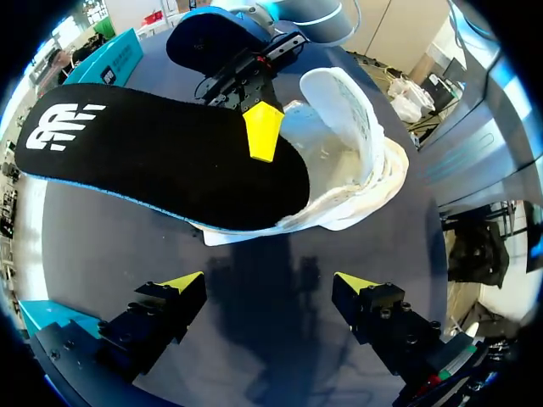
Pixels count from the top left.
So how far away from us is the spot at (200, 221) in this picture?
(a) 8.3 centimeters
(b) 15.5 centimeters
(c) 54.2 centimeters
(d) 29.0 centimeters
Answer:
(a)
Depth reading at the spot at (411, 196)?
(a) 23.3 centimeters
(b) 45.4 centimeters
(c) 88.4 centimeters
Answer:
(a)
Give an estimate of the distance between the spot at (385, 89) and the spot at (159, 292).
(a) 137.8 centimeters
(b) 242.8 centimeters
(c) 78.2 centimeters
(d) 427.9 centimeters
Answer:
(b)
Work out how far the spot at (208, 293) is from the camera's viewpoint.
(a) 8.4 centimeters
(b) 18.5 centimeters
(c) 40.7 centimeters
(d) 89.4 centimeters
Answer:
(b)
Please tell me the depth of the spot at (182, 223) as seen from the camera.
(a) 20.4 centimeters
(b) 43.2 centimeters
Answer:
(a)
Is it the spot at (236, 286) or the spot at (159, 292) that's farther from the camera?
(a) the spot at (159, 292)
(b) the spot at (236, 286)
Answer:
(b)
